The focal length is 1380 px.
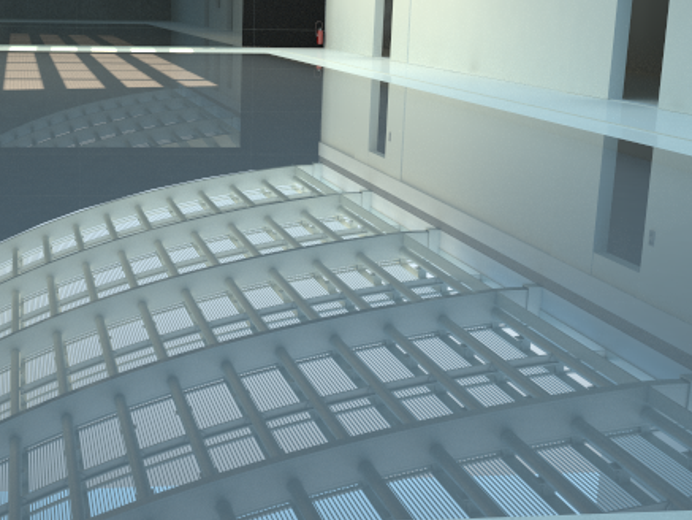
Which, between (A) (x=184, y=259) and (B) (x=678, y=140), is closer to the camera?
(A) (x=184, y=259)

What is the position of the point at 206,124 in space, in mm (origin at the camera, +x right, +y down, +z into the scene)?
(-1678, -1604, 16778)

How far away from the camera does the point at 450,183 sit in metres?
11.9

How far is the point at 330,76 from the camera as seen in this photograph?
1086 inches

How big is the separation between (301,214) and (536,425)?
198 inches

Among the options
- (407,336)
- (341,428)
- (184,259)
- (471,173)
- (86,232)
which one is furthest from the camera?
(471,173)

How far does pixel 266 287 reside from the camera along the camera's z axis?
735 cm

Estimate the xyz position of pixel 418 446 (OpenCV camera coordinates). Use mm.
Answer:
(252, 642, 4766)

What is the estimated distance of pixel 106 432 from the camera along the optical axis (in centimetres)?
477

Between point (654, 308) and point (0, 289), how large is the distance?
3.34m

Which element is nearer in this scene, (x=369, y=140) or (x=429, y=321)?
(x=429, y=321)

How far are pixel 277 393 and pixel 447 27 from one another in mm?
25518

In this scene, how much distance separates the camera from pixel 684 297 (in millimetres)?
7479

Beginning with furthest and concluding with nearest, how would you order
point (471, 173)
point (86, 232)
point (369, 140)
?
point (369, 140), point (471, 173), point (86, 232)

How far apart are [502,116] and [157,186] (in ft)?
28.4

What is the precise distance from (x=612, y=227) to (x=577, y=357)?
3808 mm

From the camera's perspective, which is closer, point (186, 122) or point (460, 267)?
point (460, 267)

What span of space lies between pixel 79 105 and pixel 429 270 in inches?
479

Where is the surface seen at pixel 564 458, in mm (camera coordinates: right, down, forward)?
(736, 673, 4700)

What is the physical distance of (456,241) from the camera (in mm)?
8988

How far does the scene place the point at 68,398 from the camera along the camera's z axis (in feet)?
16.9

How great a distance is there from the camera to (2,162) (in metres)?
12.5

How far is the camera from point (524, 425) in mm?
5064
